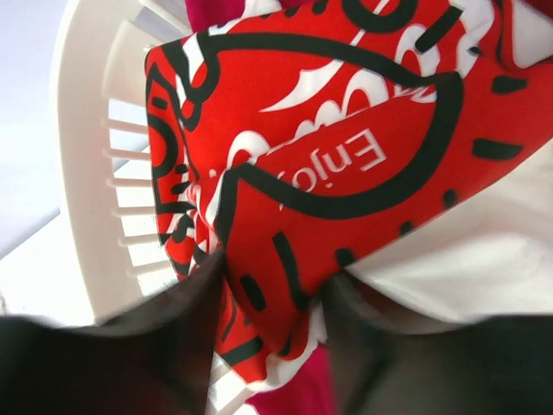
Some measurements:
(1) In three-dimensional space, how far apart are point (419, 242) and point (378, 28)?
Solution: 92 mm
(2) In three-dimensional space, how far apart are point (53, 118) and point (296, 129)?
Solution: 172 mm
(3) In three-dimensional space, how far apart are point (499, 250) and point (413, 143)?
Solution: 72 mm
